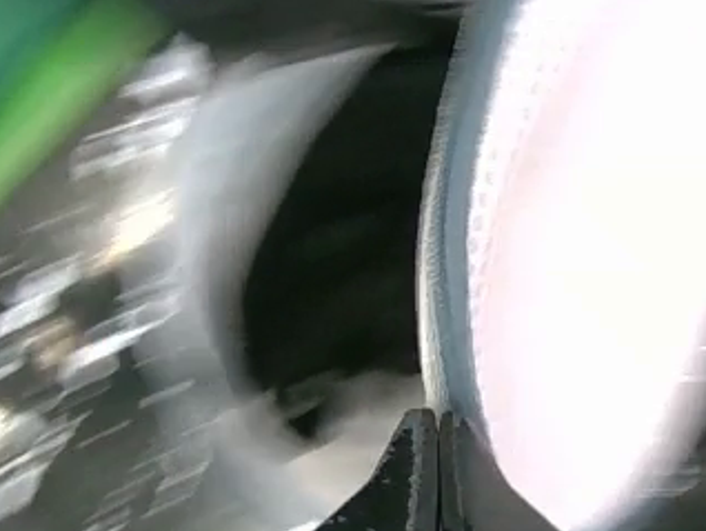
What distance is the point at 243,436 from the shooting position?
1.162ft

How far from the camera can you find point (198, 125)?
354mm

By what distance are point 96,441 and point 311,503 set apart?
9.0cm

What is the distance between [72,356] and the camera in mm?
360

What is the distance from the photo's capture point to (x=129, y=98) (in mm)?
357

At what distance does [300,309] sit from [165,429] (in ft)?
0.244

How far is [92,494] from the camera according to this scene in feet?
1.180

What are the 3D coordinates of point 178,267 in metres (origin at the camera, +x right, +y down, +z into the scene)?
(-0.068, 0.001, 0.356)

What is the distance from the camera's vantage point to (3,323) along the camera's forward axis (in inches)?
14.24

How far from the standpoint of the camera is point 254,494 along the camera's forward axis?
1.162 ft

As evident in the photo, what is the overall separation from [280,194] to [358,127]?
40mm

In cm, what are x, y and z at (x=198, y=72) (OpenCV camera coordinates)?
(-5.9, -7.5, 35.4)

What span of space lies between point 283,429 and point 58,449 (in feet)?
0.299

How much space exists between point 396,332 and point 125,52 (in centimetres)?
15.2

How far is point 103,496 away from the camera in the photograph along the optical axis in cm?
35.9

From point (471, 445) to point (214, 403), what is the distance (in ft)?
0.798

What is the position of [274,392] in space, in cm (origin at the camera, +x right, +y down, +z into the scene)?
(-3.1, 5.1, 35.1)

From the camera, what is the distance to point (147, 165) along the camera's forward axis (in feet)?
1.167
